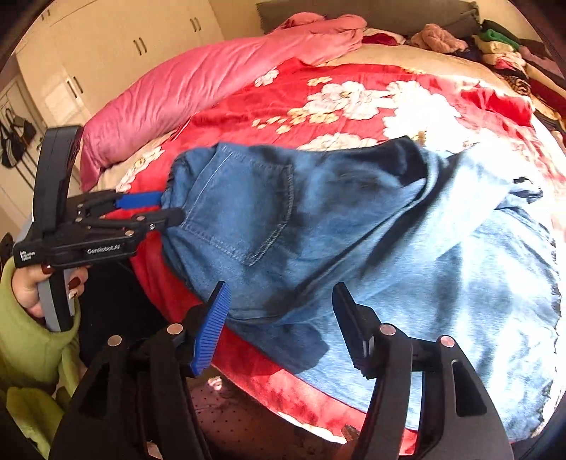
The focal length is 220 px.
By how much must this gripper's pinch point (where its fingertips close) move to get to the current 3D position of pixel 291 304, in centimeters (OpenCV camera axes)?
(0.6, 1.4, 1.9)

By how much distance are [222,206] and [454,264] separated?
21.3 cm

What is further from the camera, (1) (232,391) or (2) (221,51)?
(2) (221,51)

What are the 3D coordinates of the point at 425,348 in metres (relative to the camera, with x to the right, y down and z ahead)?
(0.058, 0.047, 0.064)

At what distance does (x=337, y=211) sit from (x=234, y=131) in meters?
0.30

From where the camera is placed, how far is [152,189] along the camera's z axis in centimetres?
31.6

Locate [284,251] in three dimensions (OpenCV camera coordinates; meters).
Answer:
(0.003, 0.015, 0.174)

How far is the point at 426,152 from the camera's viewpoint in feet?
0.51

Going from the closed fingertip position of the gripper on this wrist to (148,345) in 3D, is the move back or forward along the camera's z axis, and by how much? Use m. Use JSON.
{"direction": "back", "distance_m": 0.064}

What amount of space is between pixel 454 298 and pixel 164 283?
277 mm

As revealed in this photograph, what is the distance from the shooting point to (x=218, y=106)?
45.6 cm

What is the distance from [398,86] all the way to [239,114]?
0.34 m

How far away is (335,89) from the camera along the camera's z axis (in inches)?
13.69

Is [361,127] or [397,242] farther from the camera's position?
[361,127]

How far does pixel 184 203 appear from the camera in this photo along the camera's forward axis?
0.679 ft

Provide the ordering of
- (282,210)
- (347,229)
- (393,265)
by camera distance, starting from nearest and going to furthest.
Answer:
(393,265), (347,229), (282,210)

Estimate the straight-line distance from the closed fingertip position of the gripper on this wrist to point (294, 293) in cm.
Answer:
2.8

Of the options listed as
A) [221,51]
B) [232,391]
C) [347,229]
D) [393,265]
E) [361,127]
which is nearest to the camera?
[393,265]

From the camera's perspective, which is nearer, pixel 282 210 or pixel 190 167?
pixel 282 210

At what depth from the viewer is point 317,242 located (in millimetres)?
166

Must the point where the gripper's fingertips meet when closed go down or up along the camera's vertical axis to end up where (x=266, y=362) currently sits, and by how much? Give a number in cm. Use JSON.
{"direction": "down", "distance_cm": 6.4}

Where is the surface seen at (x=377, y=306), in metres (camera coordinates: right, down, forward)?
(0.066, 0.051, 0.132)

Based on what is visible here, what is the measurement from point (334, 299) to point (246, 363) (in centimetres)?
10.3

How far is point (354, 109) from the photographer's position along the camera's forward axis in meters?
0.29

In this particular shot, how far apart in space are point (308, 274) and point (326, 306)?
0.096 ft

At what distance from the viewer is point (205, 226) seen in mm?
199

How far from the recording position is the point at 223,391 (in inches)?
13.28
